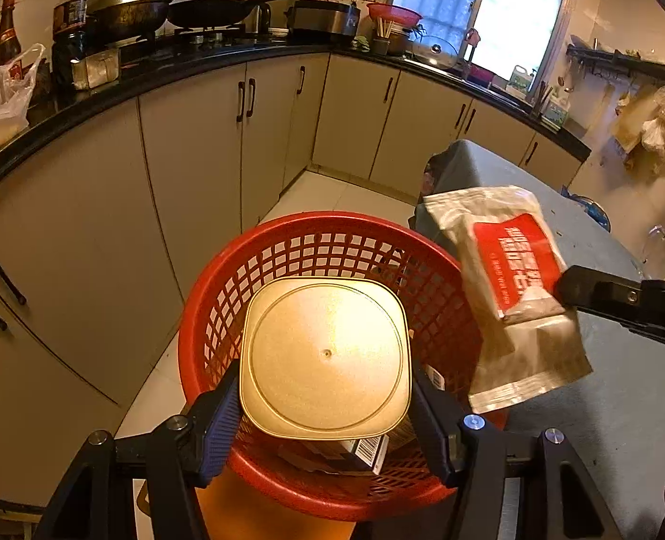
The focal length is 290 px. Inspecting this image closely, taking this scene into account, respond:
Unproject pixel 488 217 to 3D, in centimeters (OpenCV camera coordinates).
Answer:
(8.7, -3.1, 14.5)

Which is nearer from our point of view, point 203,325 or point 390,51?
point 203,325

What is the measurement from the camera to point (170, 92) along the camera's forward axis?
0.45m

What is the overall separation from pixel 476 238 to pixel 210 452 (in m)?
0.15

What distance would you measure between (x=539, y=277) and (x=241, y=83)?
0.85 metres

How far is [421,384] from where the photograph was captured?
0.10m

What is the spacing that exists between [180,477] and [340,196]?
159.1 cm

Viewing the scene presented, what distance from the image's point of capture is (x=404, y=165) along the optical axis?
1.48 m

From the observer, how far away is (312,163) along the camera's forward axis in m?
1.65

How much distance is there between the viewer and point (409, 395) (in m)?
0.10

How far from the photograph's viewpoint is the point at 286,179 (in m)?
1.40

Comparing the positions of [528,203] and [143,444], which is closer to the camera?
[143,444]

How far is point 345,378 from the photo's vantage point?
0.322ft

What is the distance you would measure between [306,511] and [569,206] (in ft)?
2.29

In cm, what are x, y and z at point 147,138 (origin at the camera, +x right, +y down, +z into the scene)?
(-36.7, -27.2, 45.5)

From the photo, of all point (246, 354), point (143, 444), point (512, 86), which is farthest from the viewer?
point (512, 86)

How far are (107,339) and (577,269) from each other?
2.546 ft

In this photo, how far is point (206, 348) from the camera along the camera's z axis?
161mm

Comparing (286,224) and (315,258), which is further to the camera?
(315,258)

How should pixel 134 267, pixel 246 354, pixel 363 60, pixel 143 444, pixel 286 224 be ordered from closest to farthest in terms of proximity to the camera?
pixel 143 444 < pixel 246 354 < pixel 286 224 < pixel 134 267 < pixel 363 60

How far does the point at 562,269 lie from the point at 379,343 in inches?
4.02

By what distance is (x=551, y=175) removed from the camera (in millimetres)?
1180

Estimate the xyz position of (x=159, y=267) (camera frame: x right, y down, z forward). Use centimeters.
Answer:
(-44.9, -1.2, 66.2)
